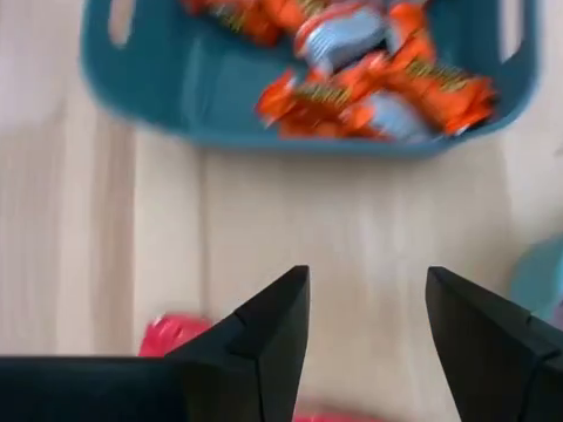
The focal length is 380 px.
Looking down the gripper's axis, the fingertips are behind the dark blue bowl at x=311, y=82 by 124 millimeters.
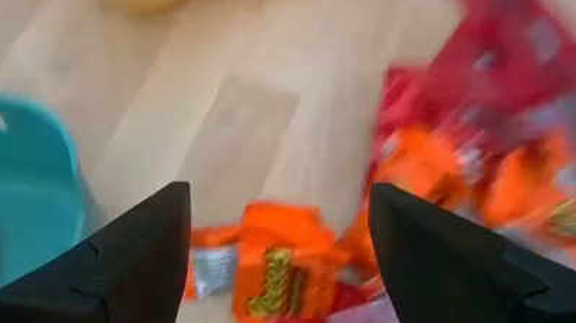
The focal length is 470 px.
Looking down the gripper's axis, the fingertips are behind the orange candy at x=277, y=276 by 75 millimeters.
